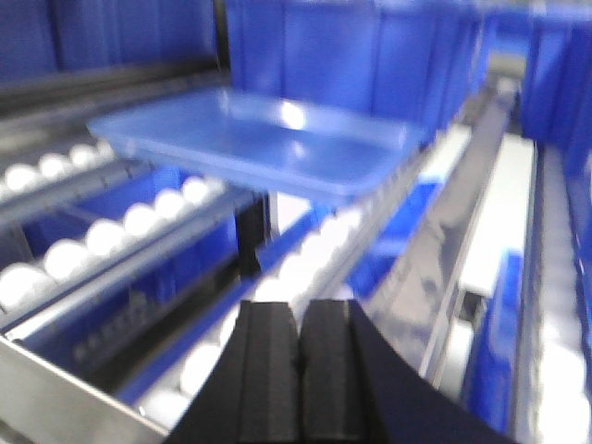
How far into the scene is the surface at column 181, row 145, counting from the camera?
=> Depth: 56.2 centimetres.
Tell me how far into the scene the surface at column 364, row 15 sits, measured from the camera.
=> That's 57.3 centimetres.
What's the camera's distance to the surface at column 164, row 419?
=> The surface at column 164, row 419 sits about 21.4 centimetres away.
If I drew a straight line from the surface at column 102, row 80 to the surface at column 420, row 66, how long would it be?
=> I'd say 47.0 centimetres.
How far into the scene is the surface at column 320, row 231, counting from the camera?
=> I'd estimate 39.1 centimetres.
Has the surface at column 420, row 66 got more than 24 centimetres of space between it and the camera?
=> yes
